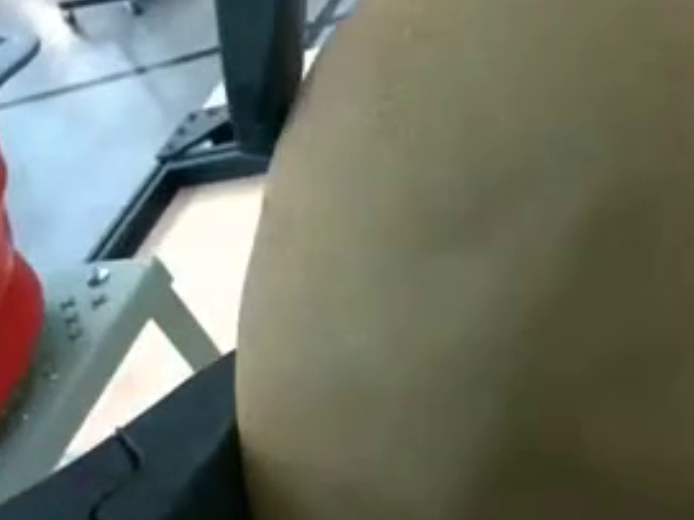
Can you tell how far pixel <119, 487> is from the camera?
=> Around 6.7 centimeters
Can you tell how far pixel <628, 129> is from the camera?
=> Around 6.2 centimeters
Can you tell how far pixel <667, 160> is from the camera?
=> Around 6.3 centimeters
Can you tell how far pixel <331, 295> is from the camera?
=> Around 6.7 centimeters
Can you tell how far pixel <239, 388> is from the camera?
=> Around 7.7 centimeters
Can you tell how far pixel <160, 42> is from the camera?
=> Around 358.6 centimeters
